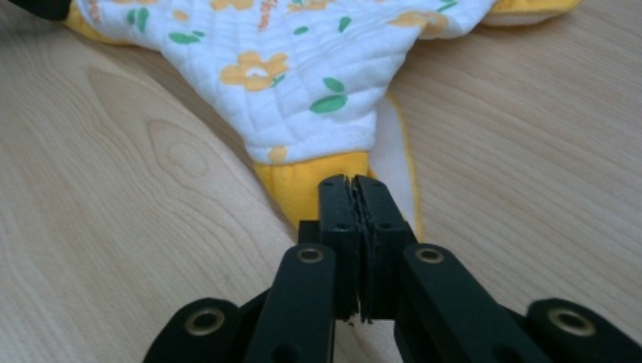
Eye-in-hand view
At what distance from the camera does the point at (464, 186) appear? 0.138 metres
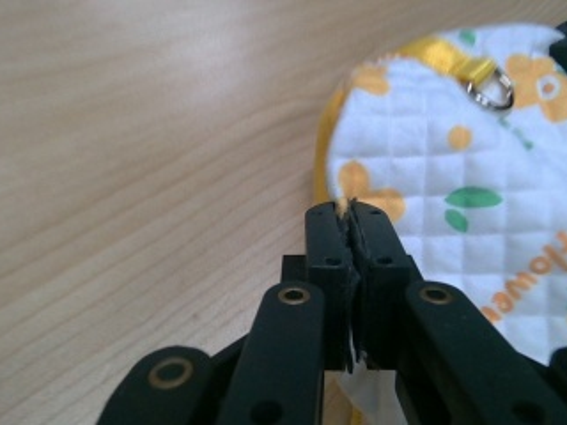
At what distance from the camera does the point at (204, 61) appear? 0.218 metres
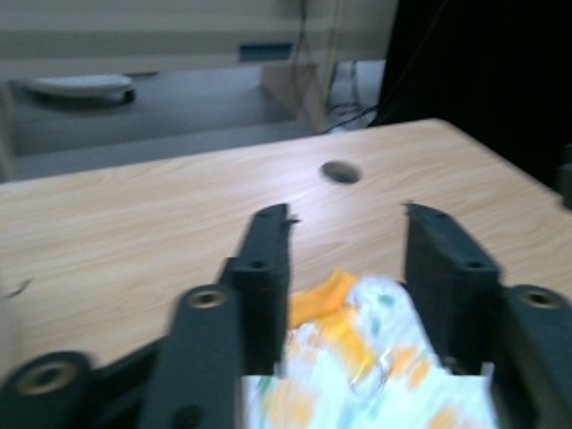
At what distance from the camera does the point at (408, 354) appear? 0.260 metres
